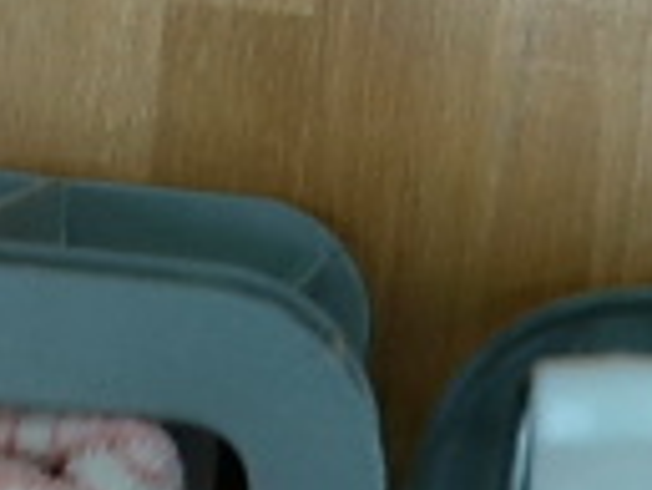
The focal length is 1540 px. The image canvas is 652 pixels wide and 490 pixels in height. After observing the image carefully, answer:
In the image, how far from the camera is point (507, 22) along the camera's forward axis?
29.2cm

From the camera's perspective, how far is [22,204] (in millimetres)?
253

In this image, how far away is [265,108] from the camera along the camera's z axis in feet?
0.966

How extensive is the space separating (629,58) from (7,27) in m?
0.116

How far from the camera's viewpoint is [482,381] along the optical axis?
272 millimetres

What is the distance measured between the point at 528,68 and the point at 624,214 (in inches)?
1.34

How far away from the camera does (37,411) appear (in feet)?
0.600

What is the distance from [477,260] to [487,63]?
38 mm

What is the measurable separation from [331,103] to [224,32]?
0.078 feet

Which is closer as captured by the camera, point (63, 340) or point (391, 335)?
point (63, 340)

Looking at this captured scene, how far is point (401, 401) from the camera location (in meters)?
0.300

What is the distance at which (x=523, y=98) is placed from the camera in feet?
0.962

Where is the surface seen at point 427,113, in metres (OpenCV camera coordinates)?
(0.019, -0.025, 0.294)

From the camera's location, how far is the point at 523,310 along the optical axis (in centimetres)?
29.8

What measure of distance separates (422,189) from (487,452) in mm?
53

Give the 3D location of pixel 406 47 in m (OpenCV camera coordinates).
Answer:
(0.015, -0.037, 0.293)

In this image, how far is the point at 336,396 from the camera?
7.04 inches

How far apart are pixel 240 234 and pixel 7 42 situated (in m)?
0.056

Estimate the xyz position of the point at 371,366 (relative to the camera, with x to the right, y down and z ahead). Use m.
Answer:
(0.009, 0.023, 0.299)
